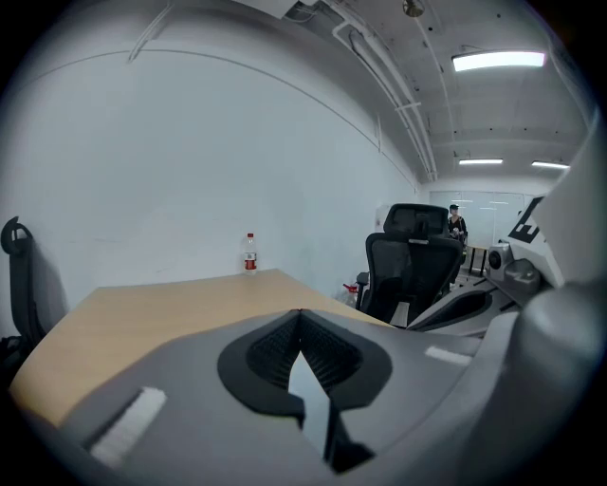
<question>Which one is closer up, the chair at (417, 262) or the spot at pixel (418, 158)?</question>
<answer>chair at (417, 262)</answer>
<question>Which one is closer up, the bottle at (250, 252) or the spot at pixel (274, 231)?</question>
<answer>bottle at (250, 252)</answer>
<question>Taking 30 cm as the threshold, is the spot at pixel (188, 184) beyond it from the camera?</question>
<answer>yep</answer>
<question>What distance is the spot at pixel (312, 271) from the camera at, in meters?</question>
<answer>1.087</answer>
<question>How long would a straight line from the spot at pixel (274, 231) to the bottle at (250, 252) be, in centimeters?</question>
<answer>20.1</answer>
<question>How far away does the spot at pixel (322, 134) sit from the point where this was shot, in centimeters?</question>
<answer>102.9</answer>
